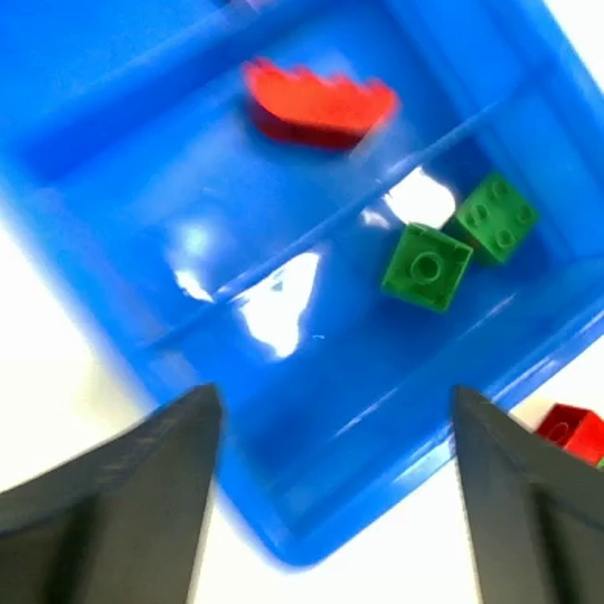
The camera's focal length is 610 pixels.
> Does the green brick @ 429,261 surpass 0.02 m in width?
Yes.
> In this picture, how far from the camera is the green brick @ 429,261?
Depth: 273 mm.
